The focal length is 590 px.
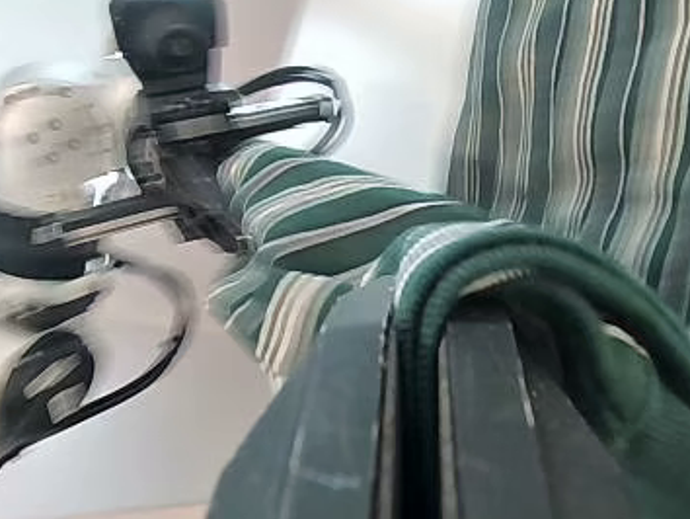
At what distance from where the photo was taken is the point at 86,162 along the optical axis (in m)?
0.317

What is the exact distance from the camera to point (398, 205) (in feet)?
0.488

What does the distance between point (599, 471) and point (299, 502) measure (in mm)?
30

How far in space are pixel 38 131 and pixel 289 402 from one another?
289mm

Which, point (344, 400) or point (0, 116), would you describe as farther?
point (0, 116)

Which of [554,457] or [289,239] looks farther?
[289,239]

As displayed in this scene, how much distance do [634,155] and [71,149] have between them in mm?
263

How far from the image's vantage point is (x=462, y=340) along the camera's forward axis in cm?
7.1

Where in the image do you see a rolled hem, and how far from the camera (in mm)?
(552,276), 79 mm

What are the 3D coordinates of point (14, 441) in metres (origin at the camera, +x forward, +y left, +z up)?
(0.359, 0.189, -0.106)

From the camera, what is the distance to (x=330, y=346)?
0.074 metres

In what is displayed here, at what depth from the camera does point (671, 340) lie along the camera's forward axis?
0.273 ft

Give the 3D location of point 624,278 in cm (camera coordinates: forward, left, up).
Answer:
(8.4, -4.2, -0.3)

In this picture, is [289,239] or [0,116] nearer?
[289,239]

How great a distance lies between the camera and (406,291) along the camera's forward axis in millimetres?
78

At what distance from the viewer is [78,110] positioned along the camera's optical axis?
1.011 feet

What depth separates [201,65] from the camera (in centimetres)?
25.6

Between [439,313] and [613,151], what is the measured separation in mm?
162
